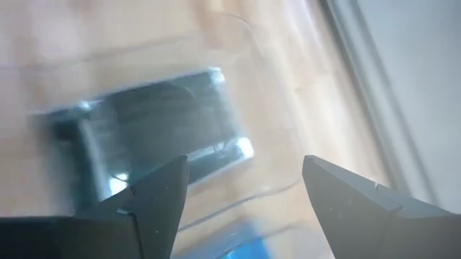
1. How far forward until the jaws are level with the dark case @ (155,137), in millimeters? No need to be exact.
160 mm
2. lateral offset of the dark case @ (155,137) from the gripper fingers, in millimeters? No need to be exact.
left: 98 mm
